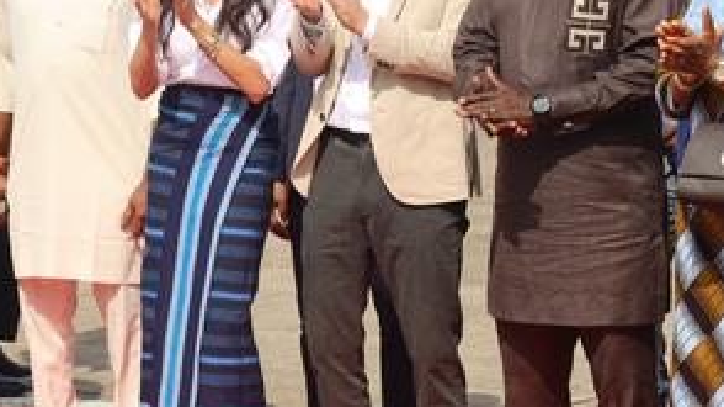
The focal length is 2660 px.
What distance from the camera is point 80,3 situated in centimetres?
777

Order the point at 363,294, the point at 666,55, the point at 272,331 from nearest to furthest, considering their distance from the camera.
the point at 666,55
the point at 363,294
the point at 272,331

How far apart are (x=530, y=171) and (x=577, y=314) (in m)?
0.38

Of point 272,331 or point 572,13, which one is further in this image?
point 272,331

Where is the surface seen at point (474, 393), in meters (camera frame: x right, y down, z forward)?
(0.41, 0.70, 9.82)

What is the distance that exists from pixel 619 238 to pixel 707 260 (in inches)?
11.8

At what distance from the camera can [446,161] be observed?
6953 mm

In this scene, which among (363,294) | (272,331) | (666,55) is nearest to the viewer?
(666,55)

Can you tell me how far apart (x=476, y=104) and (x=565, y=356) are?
786mm

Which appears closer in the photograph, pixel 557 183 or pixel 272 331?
pixel 557 183

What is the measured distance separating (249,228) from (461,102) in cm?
93

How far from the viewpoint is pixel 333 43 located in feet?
23.3

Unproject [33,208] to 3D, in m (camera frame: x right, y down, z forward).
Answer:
(-0.97, 0.01, 7.85)

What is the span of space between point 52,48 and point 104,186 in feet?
1.43

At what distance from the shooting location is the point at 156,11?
7.07 m

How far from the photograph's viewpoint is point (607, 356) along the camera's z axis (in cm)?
663

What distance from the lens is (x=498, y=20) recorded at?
6.63 meters

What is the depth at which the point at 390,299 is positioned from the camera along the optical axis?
7.69m

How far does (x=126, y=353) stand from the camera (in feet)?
25.8

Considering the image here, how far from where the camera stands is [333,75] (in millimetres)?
7151

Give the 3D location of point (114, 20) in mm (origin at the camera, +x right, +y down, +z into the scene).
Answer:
(-724, -533, 7765)

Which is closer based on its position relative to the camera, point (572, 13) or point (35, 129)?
point (572, 13)

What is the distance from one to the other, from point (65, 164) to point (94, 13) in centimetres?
45
